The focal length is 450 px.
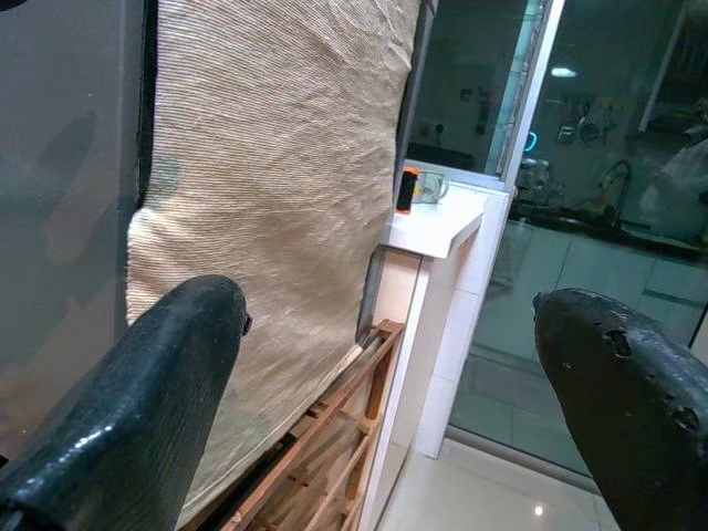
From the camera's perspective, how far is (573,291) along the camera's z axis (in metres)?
0.09

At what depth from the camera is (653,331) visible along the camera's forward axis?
0.07 meters

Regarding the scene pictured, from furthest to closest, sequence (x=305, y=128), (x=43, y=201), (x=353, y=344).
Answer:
1. (x=353, y=344)
2. (x=305, y=128)
3. (x=43, y=201)

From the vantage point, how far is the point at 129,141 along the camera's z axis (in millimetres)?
216

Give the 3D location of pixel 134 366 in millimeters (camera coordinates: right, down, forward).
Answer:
(-31, 15, 61)

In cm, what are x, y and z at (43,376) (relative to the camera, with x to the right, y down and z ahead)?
(-19.1, 7.1, 27.2)

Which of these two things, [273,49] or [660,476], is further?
[273,49]

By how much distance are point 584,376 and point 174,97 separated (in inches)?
8.08

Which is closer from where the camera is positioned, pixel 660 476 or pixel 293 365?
pixel 660 476

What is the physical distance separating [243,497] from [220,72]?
31.0cm

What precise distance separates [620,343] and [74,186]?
0.25 meters

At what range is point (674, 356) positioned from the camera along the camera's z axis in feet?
0.21

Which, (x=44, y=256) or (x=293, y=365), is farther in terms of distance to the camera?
(x=293, y=365)

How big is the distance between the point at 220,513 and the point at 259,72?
12.05 inches

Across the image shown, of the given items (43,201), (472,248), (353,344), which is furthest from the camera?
(472,248)

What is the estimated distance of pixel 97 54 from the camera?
21.1cm

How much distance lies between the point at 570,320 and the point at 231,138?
7.80 inches

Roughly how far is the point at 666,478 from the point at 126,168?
23.4cm

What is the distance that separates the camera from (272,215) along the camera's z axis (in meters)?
0.28

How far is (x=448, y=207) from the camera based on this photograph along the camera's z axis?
1025 mm

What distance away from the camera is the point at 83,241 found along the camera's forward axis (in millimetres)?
236

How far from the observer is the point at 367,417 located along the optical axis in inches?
30.13

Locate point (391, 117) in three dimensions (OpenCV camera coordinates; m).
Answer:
(0.036, -0.143, 0.446)
